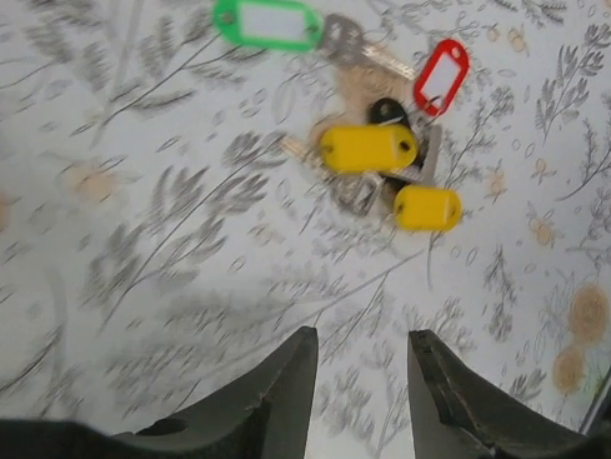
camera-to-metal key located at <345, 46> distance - 23.5 centimeters
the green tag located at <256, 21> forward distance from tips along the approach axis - 14.4 centimeters
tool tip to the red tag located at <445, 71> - 17.8 centimeters
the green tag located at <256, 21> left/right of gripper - left
